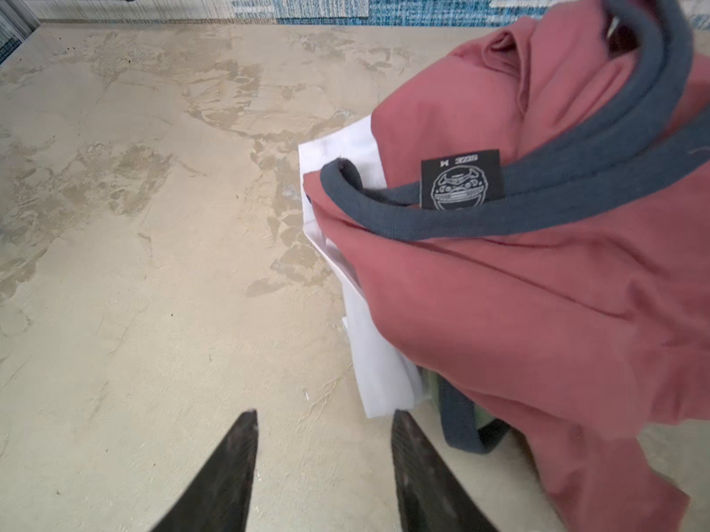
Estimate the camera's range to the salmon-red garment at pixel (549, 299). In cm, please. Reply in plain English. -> Measured from the camera, the salmon-red garment at pixel (549, 299) is 13 cm away.
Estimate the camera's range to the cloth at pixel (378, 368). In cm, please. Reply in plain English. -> Measured from the camera, the cloth at pixel (378, 368) is 17 cm away.
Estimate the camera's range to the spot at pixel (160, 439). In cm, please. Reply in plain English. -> Measured from the camera, the spot at pixel (160, 439) is 20 cm away.
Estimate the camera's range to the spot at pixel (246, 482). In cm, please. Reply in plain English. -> Measured from the camera, the spot at pixel (246, 482) is 8 cm away.
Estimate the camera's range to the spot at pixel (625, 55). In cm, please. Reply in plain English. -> Measured from the camera, the spot at pixel (625, 55) is 16 cm away.
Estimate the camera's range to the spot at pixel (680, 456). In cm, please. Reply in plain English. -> Measured from the camera, the spot at pixel (680, 456) is 18 cm away.
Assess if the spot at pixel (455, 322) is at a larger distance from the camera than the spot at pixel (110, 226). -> nope
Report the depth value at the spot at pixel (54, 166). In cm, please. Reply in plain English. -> Looking through the camera, the spot at pixel (54, 166) is about 31 cm away.
